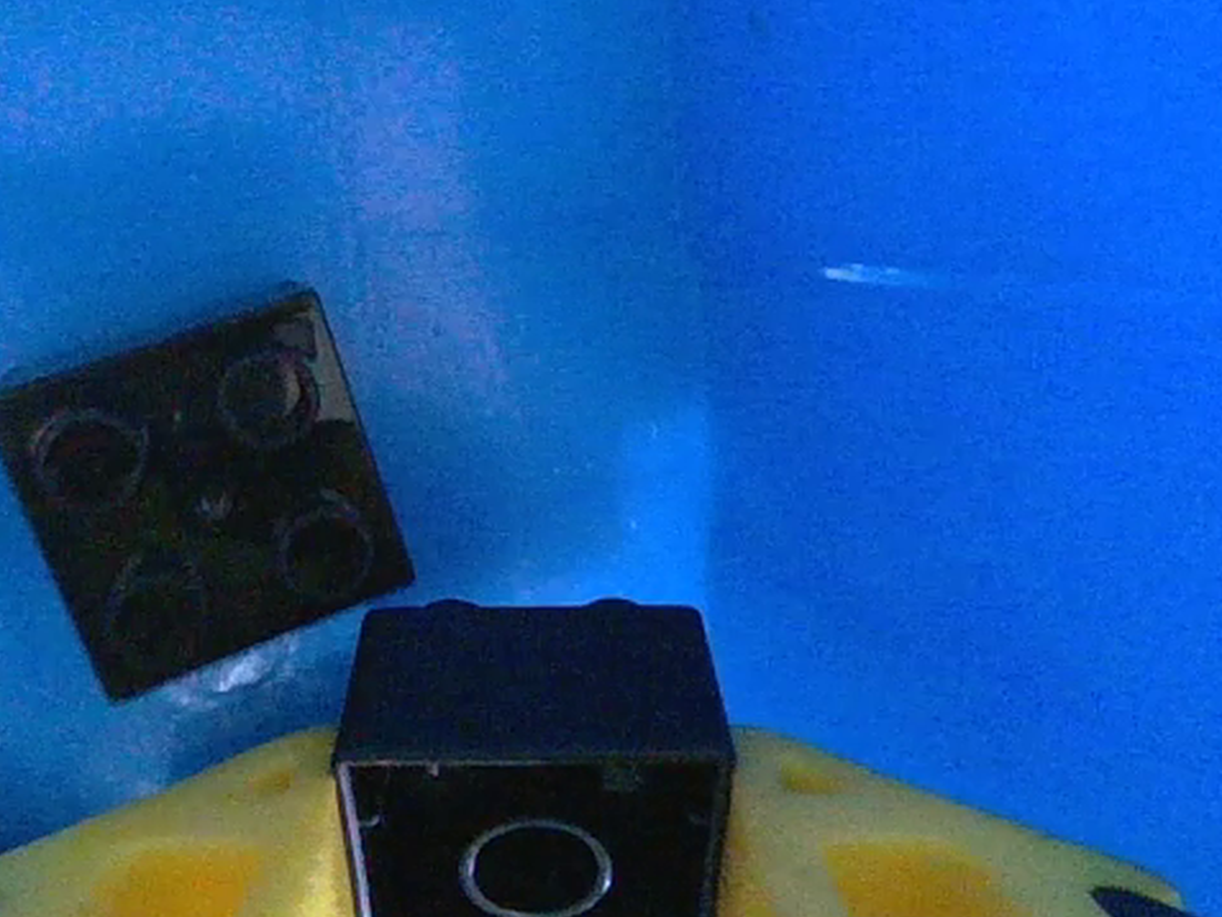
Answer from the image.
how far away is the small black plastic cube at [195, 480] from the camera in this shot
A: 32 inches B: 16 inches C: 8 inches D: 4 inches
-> D: 4 inches
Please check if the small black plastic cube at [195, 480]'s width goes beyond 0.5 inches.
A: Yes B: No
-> A: Yes
